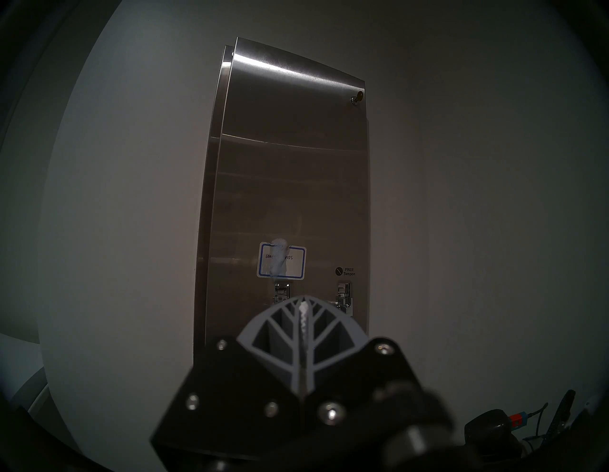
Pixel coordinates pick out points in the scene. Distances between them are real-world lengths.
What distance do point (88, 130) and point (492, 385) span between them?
1.049 m

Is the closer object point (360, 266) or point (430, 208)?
point (360, 266)

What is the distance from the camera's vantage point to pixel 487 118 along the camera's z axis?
0.504 meters

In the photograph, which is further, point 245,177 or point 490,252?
point 490,252

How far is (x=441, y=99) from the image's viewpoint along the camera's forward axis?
61.0 centimetres

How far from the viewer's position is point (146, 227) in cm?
37.2

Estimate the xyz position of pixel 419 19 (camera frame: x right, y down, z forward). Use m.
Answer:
(0.406, -0.761, 0.641)

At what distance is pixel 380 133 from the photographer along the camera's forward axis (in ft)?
1.957

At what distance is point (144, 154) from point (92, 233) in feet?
0.534

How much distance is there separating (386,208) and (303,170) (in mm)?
264

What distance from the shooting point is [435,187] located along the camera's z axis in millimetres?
632

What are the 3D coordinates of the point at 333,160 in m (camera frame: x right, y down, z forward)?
(0.062, -0.156, 0.463)

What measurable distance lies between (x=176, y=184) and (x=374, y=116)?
1.692ft

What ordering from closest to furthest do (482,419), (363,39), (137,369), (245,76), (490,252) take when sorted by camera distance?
(482,419), (137,369), (245,76), (490,252), (363,39)

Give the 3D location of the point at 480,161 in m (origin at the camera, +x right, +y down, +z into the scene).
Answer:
(0.448, -0.192, 0.527)

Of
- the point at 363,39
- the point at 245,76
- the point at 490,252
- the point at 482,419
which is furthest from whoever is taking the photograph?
the point at 363,39

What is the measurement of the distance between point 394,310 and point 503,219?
33.9 centimetres

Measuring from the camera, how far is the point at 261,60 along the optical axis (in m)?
0.416

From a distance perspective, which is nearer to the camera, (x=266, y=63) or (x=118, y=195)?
(x=118, y=195)

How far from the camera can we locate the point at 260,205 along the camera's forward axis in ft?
1.289

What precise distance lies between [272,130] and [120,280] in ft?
1.216

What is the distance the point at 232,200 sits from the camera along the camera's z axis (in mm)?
376

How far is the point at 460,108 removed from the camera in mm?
563
